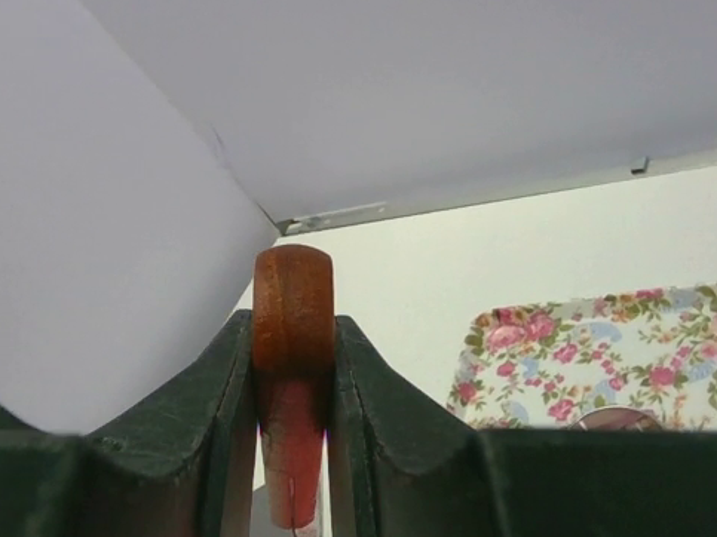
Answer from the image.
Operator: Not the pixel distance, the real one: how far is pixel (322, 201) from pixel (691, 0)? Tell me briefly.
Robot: Just about 20.4 inches.
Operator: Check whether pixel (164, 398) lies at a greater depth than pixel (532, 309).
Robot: No.
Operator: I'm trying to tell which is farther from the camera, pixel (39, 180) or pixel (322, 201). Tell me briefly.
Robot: Pixel (322, 201) is more distant.
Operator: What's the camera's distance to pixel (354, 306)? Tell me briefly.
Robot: Approximately 29.1 inches.
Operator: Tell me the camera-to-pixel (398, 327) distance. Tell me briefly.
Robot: I'd say 26.4 inches.
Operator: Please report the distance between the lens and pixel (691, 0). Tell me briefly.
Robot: Pixel (691, 0) sits about 21.2 inches away.
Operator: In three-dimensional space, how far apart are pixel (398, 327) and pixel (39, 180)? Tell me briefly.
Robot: About 17.7 inches.
